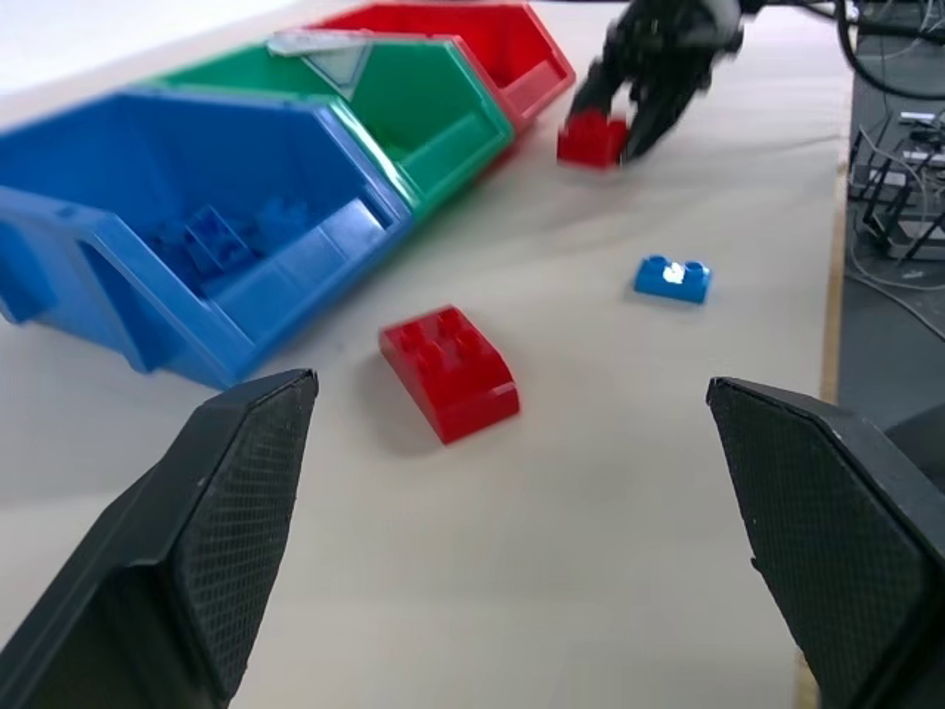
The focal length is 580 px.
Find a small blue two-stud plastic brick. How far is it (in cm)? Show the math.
Location: (660, 276)
Edge pixels: (637, 271), (708, 285)
Apparent size = √((708 - 637)² + (285 - 271)²) = 72 px
Actual size ≈ 3.1 cm
Distance from the camera = focal length × actual size / apparent size = 580 × 3.1 / 72 = 25.0 cm
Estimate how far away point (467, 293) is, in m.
0.27
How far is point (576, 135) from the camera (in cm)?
35.7
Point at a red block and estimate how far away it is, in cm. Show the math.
Location: (458, 377)
Edge pixels: (412, 397), (490, 344)
Apparent size = √((490 - 412)² + (397 - 344)²) = 94 px
Actual size ≈ 3.5 cm
Distance from the camera = focal length × actual size / apparent size = 580 × 3.5 / 94 = 21.6 cm
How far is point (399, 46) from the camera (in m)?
0.36
